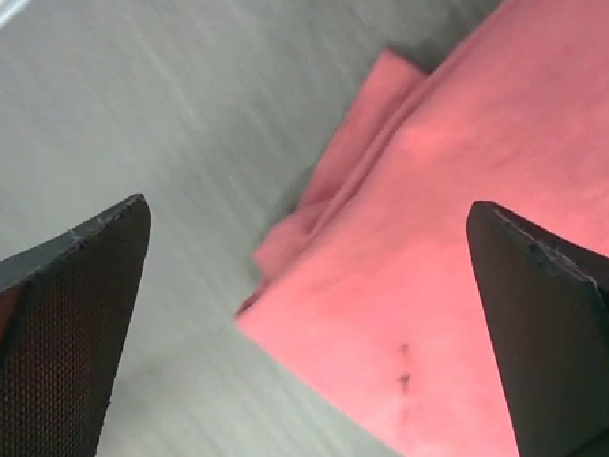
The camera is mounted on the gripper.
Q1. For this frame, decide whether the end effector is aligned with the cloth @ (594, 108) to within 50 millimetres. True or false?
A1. False

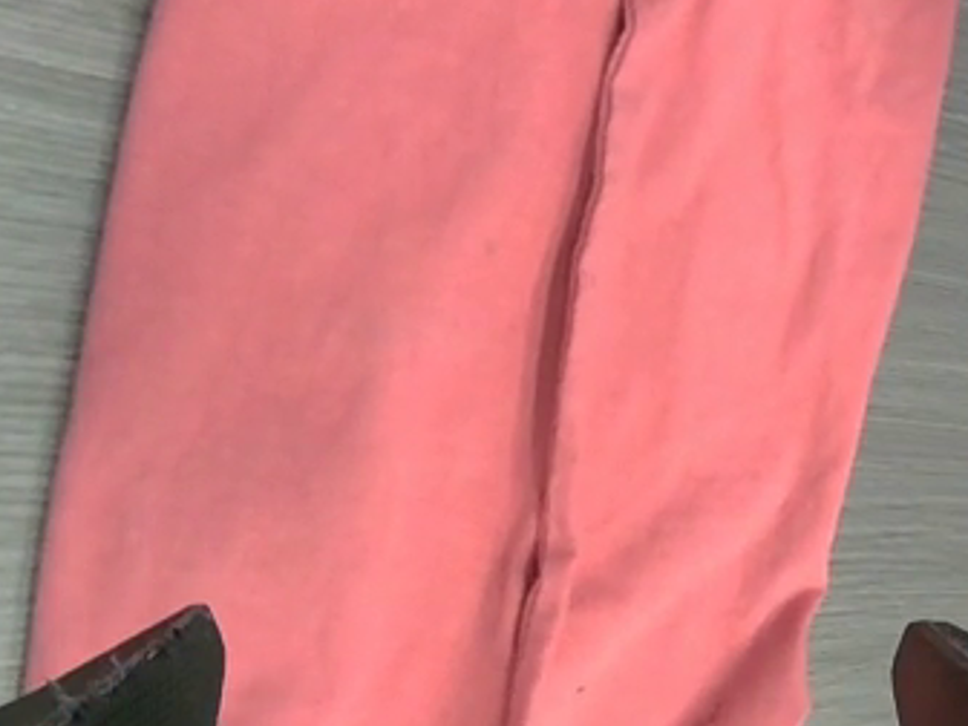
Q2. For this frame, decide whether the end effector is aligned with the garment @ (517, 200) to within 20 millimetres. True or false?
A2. False

